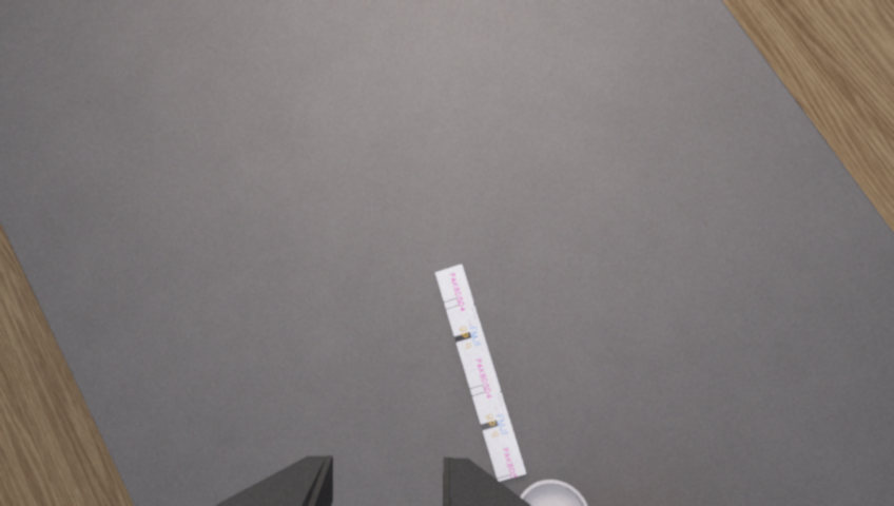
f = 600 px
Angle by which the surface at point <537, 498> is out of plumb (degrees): 90
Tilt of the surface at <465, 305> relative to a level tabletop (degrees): 0
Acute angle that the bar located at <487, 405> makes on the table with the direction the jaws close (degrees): 72
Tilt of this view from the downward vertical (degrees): 10
